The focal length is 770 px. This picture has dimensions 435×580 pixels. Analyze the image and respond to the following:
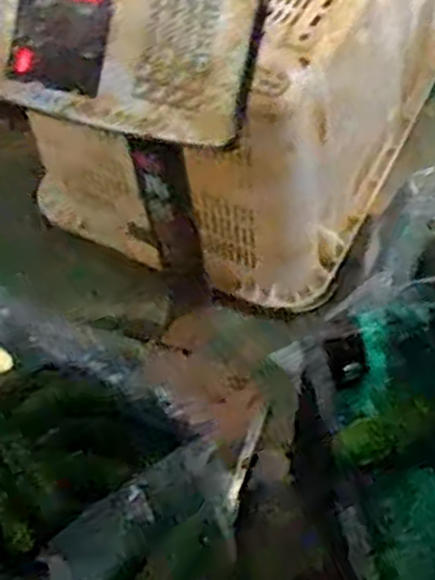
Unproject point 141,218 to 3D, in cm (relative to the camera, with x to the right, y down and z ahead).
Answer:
(-10.7, -10.4, 111.1)

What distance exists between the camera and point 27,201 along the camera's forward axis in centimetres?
115.7

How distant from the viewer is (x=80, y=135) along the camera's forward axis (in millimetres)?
1042

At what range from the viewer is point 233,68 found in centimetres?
62.0

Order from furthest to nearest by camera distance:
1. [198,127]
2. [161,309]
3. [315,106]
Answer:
[161,309] → [315,106] → [198,127]

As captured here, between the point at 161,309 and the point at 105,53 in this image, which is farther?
the point at 161,309

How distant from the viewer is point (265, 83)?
0.784m

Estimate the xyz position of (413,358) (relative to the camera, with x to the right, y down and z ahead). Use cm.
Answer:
(13.4, 4.7, 52.6)

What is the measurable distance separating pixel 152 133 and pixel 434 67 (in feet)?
2.524

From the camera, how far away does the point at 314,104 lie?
2.776 feet

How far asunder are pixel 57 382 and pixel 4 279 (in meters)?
0.343

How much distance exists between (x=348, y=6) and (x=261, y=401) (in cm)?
45.6

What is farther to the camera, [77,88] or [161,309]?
[161,309]

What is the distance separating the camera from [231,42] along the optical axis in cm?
60.9

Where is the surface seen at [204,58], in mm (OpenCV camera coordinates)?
(-11, -191, 619)

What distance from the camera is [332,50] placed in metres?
0.827

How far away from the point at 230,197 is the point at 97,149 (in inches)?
8.40

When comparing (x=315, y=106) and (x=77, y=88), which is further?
(x=315, y=106)

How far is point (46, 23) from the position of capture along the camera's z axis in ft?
2.201

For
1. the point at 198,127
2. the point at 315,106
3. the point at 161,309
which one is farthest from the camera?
the point at 161,309

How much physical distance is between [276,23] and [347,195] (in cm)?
33.9

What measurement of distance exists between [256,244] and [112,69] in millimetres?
396

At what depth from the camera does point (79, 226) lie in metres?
1.152
